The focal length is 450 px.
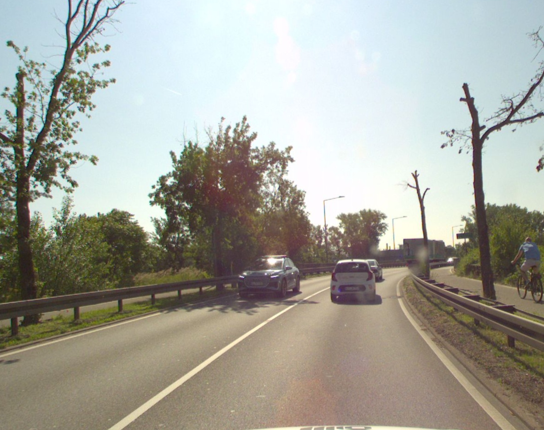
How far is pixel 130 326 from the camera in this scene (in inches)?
423

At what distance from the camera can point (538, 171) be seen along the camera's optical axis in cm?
953

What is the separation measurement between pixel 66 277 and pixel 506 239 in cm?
1934

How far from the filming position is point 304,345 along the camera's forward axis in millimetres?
7658

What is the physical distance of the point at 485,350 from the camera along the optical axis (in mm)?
5982

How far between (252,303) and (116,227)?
51.5 ft

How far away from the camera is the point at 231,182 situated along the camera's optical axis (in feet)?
72.7

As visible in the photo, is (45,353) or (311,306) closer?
(45,353)

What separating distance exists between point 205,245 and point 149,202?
1703cm

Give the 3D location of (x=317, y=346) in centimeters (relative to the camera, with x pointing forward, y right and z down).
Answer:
(748, 82, 223)

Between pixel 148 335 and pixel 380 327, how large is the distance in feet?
15.9

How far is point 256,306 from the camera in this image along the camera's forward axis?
1457cm

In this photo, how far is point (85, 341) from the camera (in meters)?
8.89

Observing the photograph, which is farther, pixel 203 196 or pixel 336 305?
pixel 203 196

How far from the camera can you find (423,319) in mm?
9842

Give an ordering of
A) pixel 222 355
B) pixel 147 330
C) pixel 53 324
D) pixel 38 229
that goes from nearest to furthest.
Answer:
pixel 222 355 → pixel 147 330 → pixel 53 324 → pixel 38 229

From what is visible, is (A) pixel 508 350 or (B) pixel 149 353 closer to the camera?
(A) pixel 508 350

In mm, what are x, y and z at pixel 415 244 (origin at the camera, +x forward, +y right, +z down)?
(51373, 17252, 3384)

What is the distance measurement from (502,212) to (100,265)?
24193mm

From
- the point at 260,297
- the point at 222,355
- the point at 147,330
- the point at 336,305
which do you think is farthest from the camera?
the point at 260,297

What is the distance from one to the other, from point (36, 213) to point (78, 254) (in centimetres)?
294

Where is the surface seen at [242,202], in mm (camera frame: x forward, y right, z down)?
(25029, -1459, -627)

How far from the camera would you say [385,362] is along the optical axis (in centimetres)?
619
